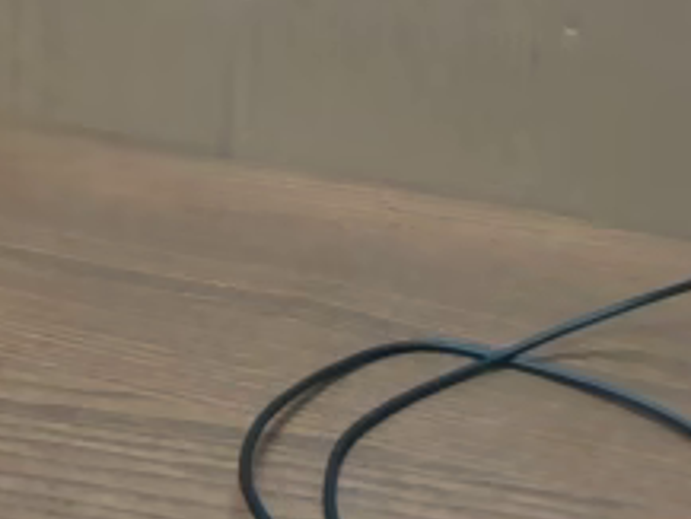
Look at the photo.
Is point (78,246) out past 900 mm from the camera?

no

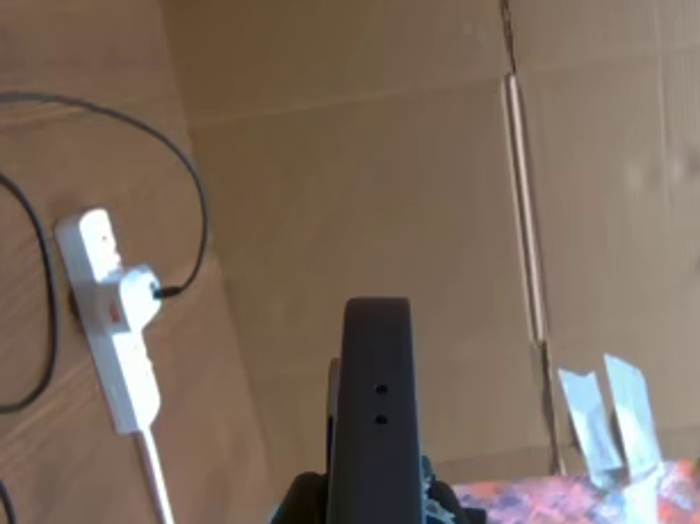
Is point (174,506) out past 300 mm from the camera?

yes

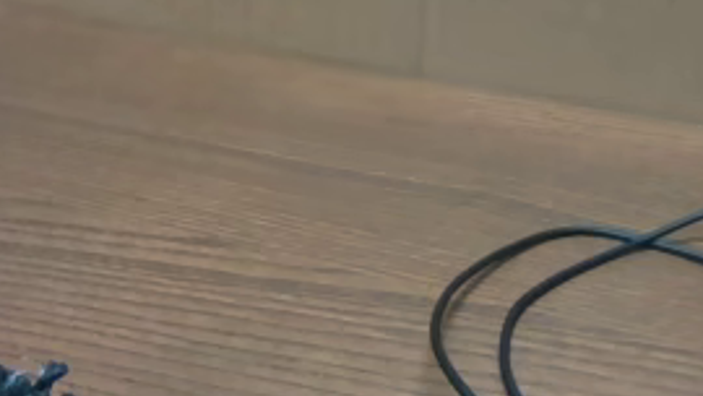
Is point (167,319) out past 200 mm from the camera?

yes

